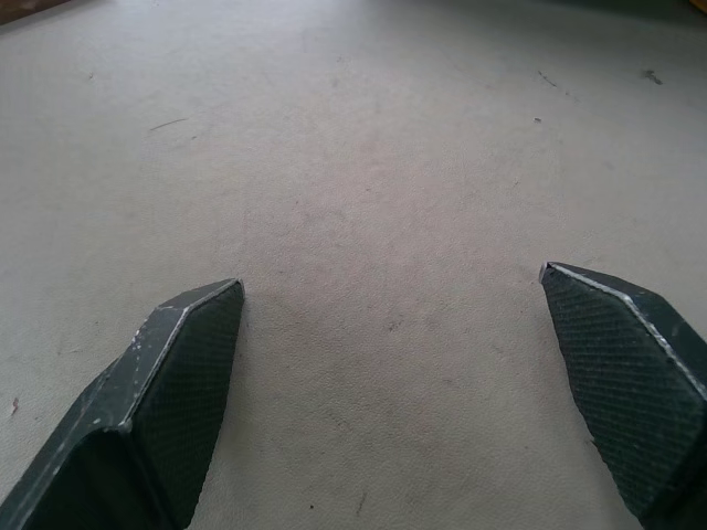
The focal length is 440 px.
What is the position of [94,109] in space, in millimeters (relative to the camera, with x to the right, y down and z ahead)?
(-85, -51, 141)

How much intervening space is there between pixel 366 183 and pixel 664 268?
0.267 ft

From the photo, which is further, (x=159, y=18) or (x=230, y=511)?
(x=159, y=18)

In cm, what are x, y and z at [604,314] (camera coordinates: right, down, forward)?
(4.5, 0.8, 7.7)

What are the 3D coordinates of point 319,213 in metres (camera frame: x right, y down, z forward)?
(-0.009, -0.014, 0.118)

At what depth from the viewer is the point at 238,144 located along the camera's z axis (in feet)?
0.436

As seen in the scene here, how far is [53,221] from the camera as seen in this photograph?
0.114 meters

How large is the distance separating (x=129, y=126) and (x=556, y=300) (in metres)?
0.133

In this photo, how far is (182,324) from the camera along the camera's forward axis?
72 mm

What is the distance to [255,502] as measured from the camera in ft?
0.267

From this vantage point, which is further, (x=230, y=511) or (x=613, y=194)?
(x=613, y=194)

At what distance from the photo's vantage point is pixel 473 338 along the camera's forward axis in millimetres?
100

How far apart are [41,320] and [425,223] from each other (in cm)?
9.6

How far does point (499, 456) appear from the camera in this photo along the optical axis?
3.38 inches

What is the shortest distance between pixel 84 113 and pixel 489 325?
14.0cm

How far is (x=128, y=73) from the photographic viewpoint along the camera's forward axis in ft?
0.498

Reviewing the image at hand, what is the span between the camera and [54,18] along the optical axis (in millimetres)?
169

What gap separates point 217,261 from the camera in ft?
0.360

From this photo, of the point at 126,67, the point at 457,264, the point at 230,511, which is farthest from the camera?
the point at 126,67

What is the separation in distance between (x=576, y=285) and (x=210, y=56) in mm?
144

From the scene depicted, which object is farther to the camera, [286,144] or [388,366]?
[286,144]

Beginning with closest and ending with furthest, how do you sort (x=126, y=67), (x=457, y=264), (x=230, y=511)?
1. (x=230, y=511)
2. (x=457, y=264)
3. (x=126, y=67)
